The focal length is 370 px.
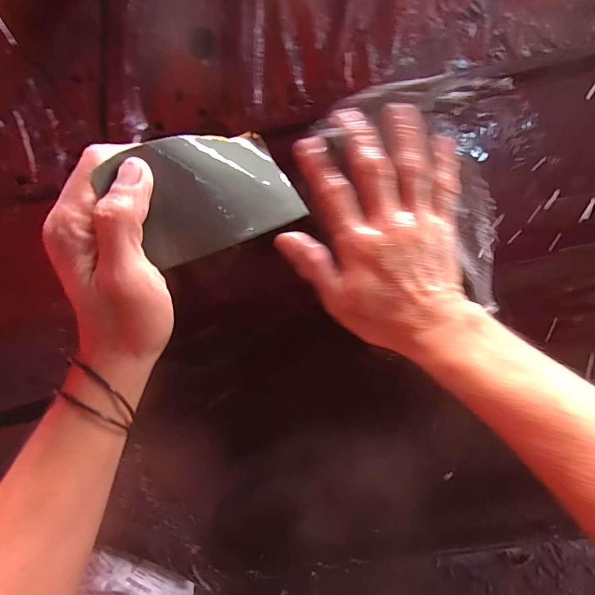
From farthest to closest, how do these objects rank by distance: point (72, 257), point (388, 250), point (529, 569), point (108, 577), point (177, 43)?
1. point (529, 569)
2. point (108, 577)
3. point (177, 43)
4. point (388, 250)
5. point (72, 257)

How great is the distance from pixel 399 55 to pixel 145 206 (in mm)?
244

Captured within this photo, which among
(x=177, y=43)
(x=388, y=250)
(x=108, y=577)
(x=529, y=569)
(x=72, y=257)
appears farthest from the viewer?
(x=529, y=569)

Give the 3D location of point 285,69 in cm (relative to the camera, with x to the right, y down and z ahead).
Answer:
(-1.0, -18.8, 30.1)

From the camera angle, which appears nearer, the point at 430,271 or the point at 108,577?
the point at 430,271

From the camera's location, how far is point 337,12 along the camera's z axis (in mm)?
287

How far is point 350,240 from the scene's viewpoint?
271mm

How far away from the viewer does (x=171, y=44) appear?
29.7cm

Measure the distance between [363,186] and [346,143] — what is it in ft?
0.123

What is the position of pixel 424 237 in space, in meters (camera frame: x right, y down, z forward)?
(0.094, -0.044, 0.269)

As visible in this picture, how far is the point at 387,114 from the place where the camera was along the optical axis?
0.282 m

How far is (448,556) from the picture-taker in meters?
0.858

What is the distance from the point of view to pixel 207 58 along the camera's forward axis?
0.305 meters

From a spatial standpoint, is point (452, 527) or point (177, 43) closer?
point (177, 43)

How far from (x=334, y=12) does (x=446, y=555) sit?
1060 mm

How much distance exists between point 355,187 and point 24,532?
0.297 m

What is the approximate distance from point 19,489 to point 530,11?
483 mm

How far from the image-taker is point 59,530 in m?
0.207

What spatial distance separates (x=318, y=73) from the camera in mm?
302

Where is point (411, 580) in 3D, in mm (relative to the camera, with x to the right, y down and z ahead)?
(260, 644, 832)

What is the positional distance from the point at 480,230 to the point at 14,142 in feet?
1.298

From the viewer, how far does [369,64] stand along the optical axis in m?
0.299

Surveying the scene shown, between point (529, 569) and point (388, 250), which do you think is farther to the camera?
point (529, 569)
